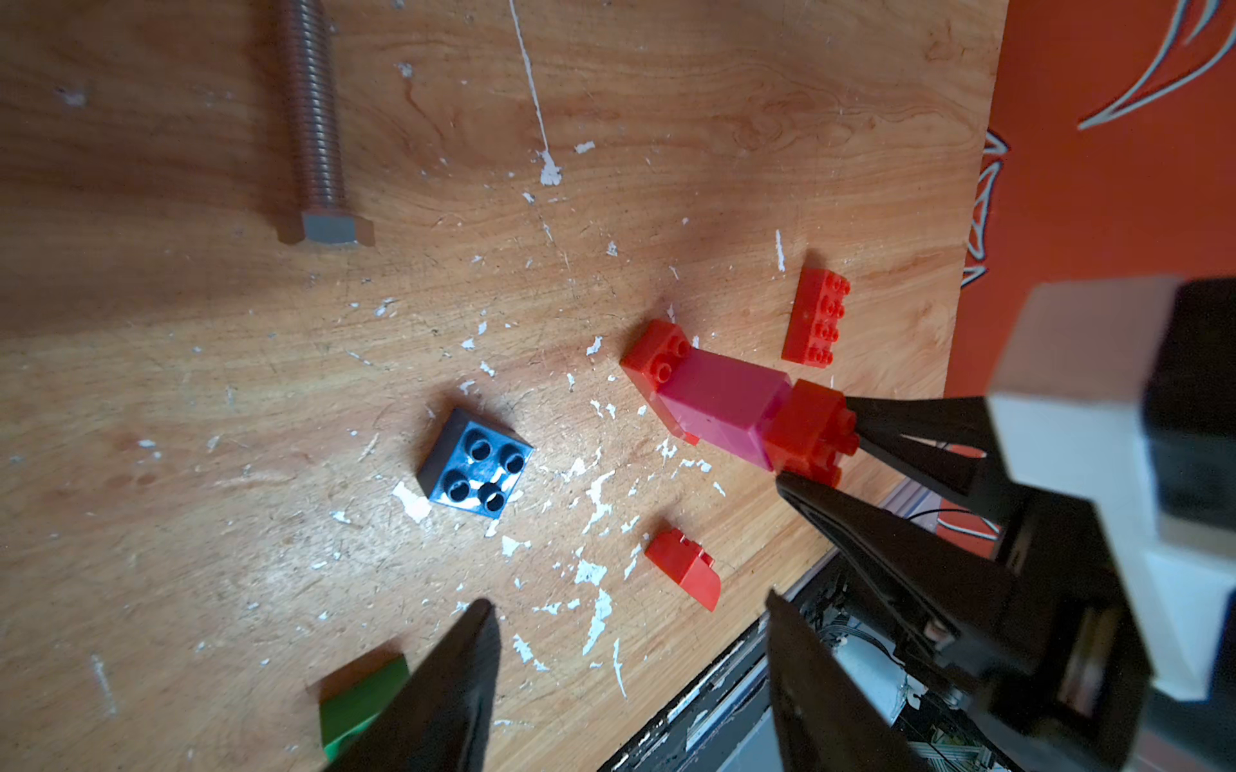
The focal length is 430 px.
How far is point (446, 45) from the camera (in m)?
0.150
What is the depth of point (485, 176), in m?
0.168
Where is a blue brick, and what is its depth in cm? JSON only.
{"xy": [470, 473], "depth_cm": 16.9}
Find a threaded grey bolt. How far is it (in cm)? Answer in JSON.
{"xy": [332, 226], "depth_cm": 12.4}
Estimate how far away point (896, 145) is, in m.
0.360
